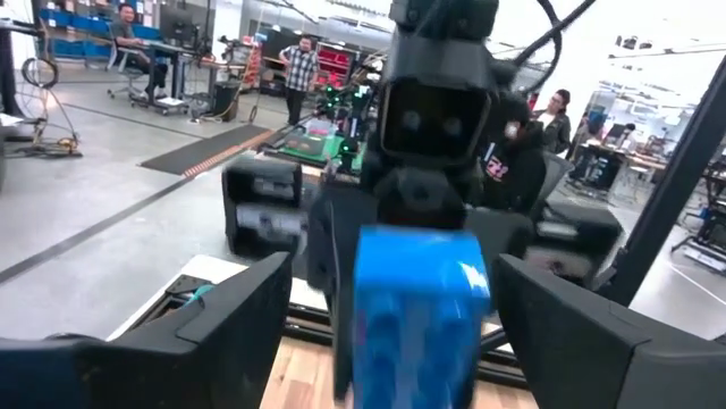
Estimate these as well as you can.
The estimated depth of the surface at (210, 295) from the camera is 7.5 centimeters.
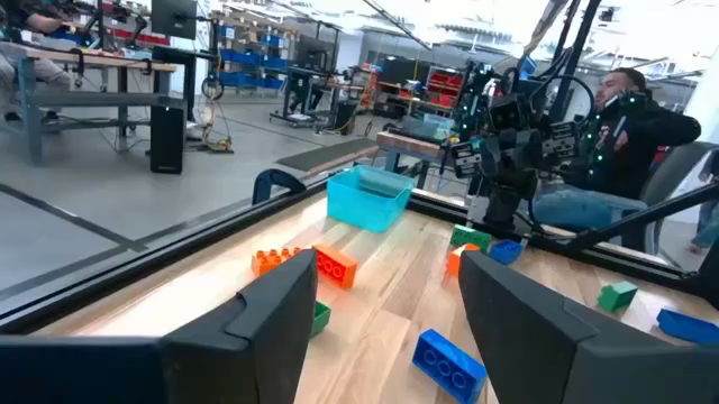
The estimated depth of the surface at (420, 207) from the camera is 78.2 centimeters.
